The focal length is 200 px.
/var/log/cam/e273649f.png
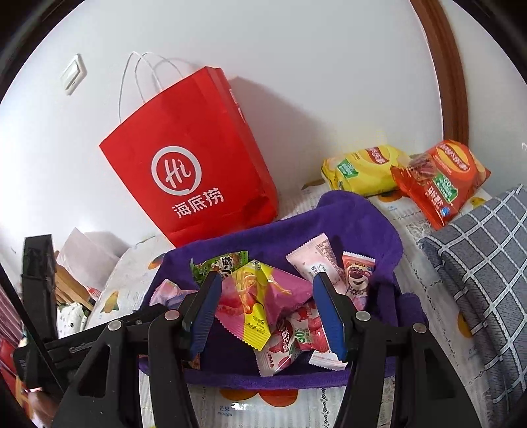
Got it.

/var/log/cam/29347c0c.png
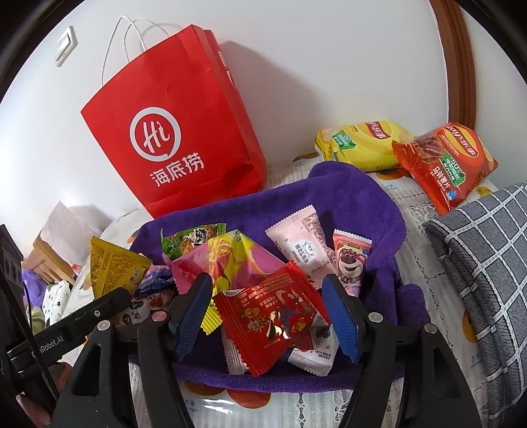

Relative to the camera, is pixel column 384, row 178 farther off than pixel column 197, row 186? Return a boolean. False
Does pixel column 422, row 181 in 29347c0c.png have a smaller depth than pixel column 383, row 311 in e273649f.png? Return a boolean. False
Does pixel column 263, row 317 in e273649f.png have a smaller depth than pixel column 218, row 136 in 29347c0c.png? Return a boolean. True
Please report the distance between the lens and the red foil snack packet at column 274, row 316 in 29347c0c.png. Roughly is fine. 0.11 m
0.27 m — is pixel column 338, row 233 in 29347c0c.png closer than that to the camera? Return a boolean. True
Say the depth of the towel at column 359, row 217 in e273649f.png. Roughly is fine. 0.23 m
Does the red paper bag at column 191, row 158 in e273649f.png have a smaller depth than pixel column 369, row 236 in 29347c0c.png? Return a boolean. False
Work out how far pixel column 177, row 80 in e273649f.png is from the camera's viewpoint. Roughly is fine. 0.28 m
